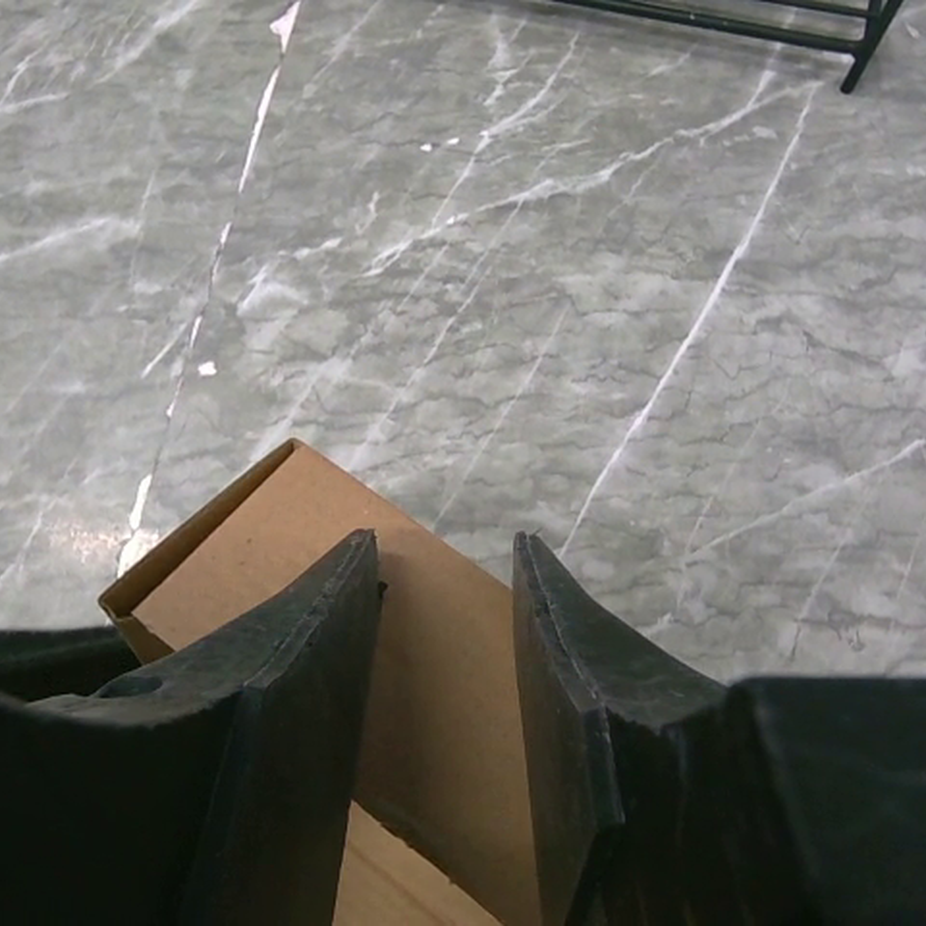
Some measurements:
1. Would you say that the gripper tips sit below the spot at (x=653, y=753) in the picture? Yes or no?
No
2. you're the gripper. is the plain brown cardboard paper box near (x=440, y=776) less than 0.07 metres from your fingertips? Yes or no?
Yes
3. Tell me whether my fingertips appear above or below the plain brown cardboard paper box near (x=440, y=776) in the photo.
Above
